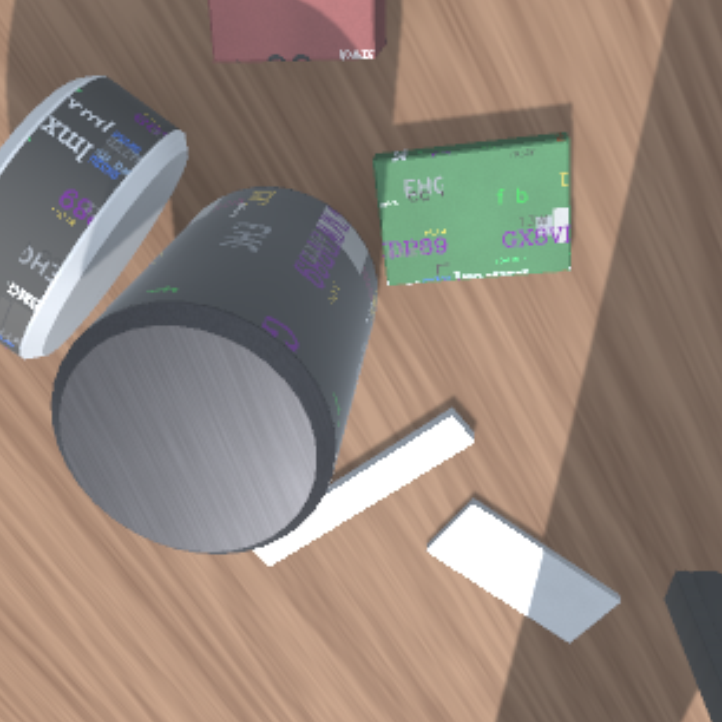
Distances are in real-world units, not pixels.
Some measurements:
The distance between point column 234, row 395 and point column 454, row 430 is 13 cm.
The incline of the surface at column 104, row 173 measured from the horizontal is 51°.
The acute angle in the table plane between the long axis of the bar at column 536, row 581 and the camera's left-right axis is 35°.
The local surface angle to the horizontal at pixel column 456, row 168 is 0°.
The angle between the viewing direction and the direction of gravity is 27°.
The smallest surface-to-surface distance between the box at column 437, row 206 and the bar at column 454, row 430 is 5 cm.
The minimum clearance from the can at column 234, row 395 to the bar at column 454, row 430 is 4 cm.
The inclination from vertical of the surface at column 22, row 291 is 87°.
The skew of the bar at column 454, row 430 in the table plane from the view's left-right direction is 40°.
